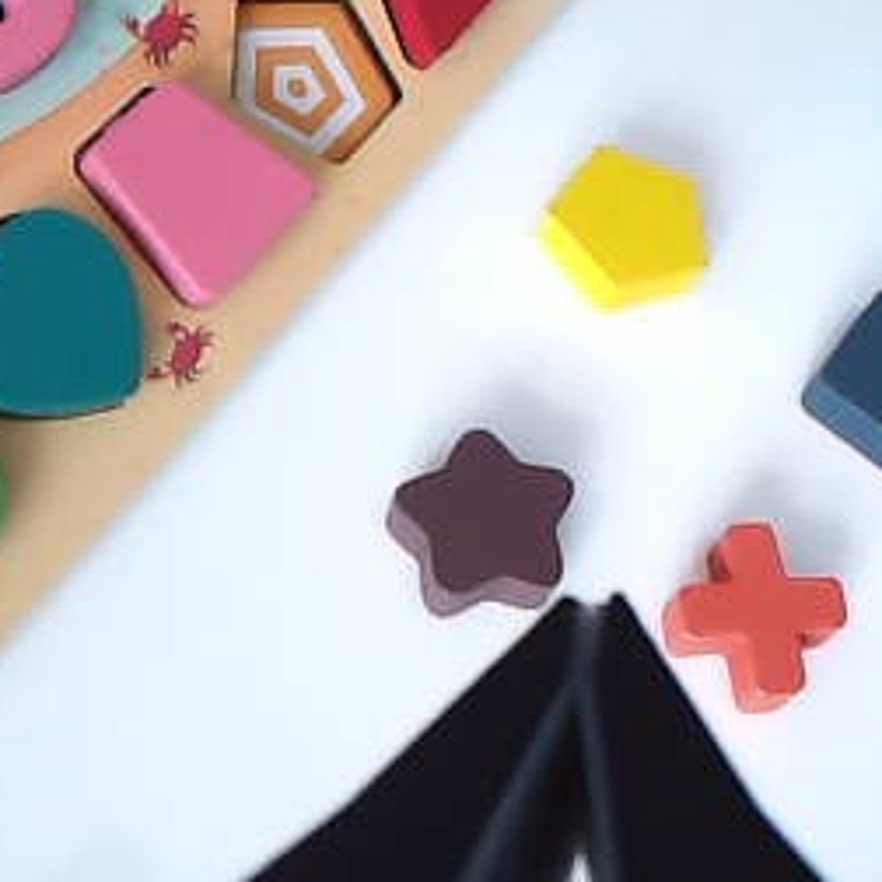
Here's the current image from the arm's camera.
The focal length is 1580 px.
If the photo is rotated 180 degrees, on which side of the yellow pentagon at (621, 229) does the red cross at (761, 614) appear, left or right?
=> Left.
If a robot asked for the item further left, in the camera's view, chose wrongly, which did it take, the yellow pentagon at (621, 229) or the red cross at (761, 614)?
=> The red cross.
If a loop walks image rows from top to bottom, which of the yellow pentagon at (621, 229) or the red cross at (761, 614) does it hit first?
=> The yellow pentagon.
